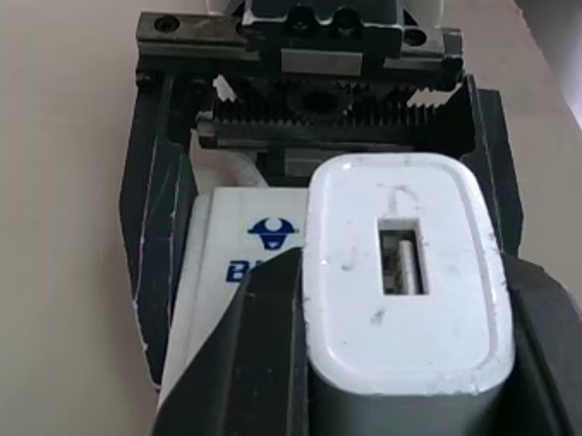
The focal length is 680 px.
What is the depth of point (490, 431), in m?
0.076
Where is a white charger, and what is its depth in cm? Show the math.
Location: (406, 356)
Edge pixels: (310, 360), (514, 352)
Apparent size = √((514 - 310)² + (360 - 352)²) = 204 px
Actual size ≈ 2.2 cm
Depth = focal length × actual size / apparent size = 680 × 2.2 / 204 = 7.3 cm
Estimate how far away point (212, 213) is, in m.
0.151
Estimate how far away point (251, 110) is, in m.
0.182
